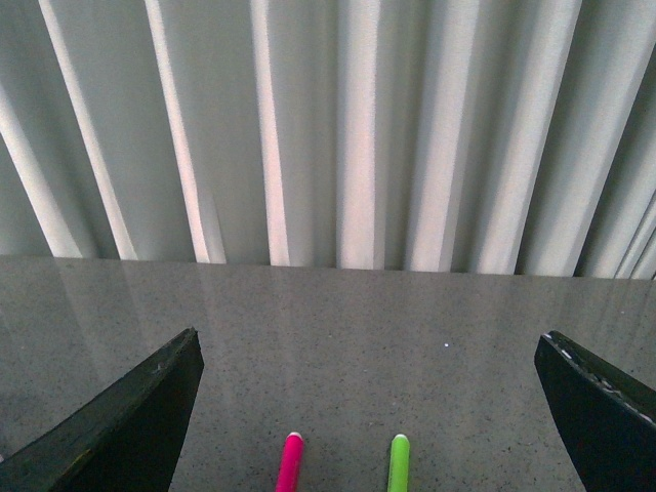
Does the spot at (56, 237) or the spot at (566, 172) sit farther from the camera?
The spot at (56, 237)
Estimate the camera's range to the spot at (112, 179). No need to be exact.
About 60 cm
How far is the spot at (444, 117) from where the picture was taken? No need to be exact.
About 53 cm
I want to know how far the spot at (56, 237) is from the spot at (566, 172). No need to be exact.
About 80 cm
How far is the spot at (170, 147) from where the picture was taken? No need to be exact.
About 62 cm
